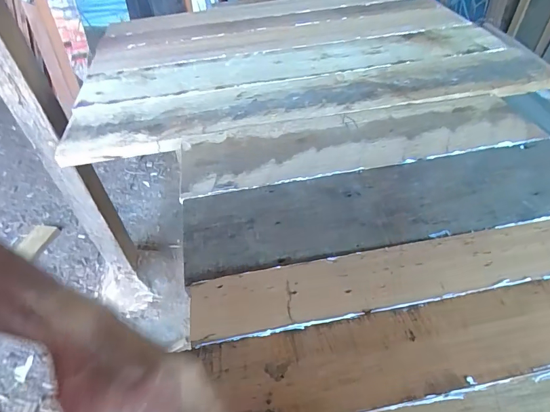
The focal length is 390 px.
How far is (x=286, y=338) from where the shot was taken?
44.7 centimetres

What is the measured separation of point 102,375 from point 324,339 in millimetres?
262

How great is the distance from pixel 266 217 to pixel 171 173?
1.68 m

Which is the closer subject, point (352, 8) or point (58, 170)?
point (58, 170)

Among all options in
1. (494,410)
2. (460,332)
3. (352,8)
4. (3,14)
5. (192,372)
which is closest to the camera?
(192,372)

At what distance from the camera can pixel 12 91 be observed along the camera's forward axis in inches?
40.19

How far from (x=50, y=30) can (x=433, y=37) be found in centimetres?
201.6

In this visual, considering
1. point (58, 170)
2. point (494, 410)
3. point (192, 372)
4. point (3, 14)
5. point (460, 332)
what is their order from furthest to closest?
point (58, 170)
point (3, 14)
point (460, 332)
point (494, 410)
point (192, 372)

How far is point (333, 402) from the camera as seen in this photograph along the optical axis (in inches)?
15.41

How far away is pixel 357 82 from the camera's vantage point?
36.29 inches

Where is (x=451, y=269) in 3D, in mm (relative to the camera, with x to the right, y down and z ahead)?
(230, 83, 502)

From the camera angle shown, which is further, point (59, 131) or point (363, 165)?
point (59, 131)

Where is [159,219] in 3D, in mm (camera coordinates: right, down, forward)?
(-573, 70, 1944)

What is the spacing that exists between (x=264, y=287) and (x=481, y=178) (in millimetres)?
395

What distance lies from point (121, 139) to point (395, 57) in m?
0.70

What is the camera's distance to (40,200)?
2.18 meters

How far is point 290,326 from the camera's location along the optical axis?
45.3 cm

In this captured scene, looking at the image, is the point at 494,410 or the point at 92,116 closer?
the point at 494,410

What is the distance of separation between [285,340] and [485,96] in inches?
28.22

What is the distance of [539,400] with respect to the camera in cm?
38.0

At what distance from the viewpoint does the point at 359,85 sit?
2.988 ft

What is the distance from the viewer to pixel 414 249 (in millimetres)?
531

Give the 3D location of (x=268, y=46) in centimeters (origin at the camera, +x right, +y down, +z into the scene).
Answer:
(-1.9, -46.1, 112.0)
